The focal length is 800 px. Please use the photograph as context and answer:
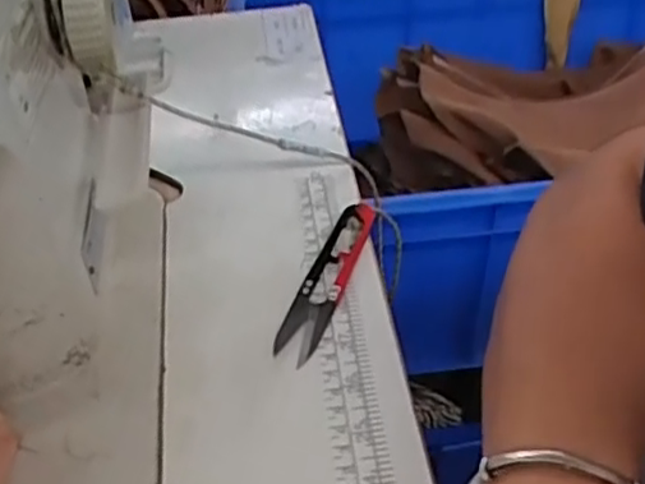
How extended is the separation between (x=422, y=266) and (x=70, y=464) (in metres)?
0.33

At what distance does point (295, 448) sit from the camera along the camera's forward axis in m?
0.34

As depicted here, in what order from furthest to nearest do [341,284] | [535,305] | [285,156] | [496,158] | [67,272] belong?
[496,158] → [285,156] → [341,284] → [67,272] → [535,305]

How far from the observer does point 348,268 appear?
0.42m

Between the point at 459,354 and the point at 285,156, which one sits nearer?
the point at 285,156

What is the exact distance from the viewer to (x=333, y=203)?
0.46m

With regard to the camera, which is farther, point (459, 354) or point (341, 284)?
point (459, 354)

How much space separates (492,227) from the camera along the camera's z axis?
581 mm

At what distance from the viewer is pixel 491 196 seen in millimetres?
557

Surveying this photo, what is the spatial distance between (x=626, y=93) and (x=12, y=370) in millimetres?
640

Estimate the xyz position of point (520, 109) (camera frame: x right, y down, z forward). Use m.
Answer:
(0.194, -0.130, 0.787)

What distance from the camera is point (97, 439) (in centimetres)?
35.1

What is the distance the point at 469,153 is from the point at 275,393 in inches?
14.10

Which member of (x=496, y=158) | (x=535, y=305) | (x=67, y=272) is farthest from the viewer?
(x=496, y=158)

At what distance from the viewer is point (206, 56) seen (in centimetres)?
59.3

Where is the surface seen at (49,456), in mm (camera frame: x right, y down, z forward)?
(-118, 93, 348)

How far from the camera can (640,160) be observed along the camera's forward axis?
34.6 cm

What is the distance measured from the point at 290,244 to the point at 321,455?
0.14 m

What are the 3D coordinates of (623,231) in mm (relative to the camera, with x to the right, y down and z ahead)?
(122, -4, 327)

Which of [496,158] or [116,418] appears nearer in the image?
[116,418]

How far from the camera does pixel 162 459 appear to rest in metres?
0.34

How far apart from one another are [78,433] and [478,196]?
0.32 meters
